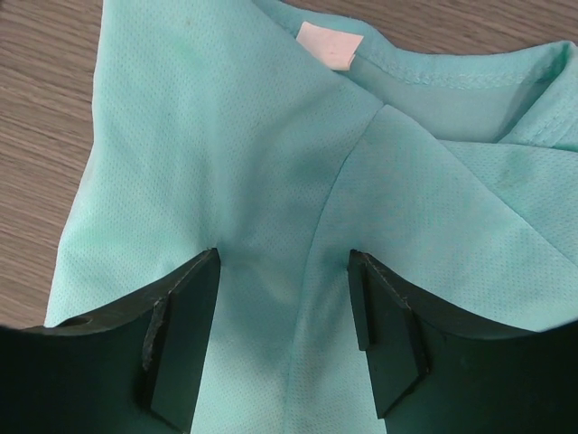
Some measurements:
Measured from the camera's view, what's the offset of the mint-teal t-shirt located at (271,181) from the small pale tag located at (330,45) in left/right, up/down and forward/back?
2.3 centimetres to the left / 5.3 centimetres down / 0.5 centimetres forward
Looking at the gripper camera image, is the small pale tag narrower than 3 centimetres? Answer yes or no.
yes
